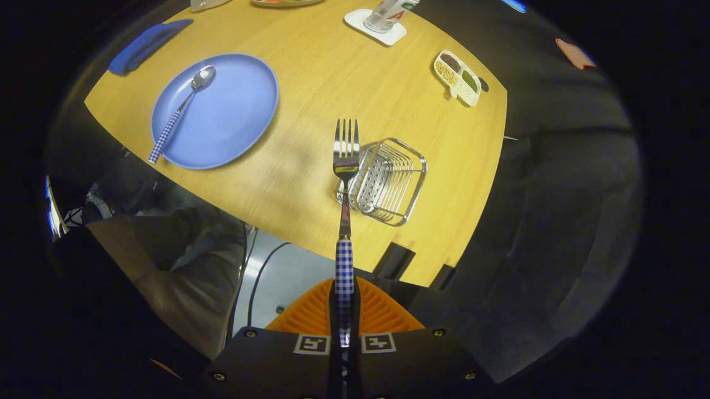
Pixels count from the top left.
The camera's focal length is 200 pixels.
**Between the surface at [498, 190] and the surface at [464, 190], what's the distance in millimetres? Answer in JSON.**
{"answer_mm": 340}

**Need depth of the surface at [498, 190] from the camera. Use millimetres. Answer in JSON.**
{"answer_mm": 612}

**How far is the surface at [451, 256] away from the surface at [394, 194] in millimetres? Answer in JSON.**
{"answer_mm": 247}

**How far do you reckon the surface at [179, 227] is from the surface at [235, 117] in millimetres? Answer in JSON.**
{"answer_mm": 484}

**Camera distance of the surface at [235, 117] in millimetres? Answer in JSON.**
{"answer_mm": 237}

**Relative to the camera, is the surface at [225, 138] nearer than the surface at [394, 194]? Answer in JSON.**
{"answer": true}

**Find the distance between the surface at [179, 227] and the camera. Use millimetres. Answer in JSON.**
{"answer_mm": 450}

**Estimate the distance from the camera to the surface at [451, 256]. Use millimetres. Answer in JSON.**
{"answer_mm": 431}

